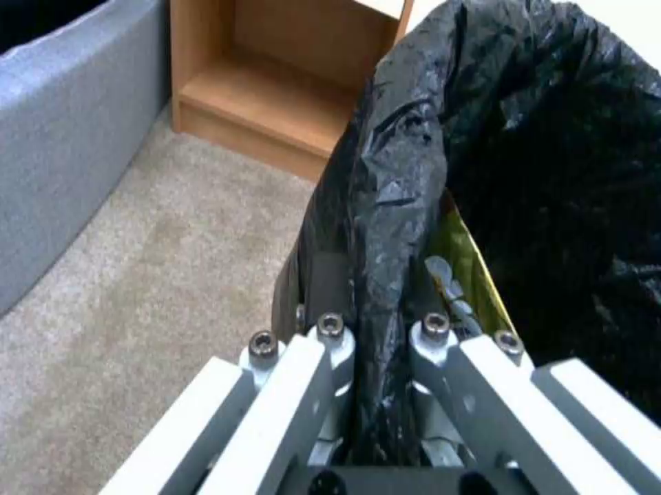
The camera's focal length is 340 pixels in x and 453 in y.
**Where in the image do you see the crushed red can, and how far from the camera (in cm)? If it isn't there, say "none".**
none

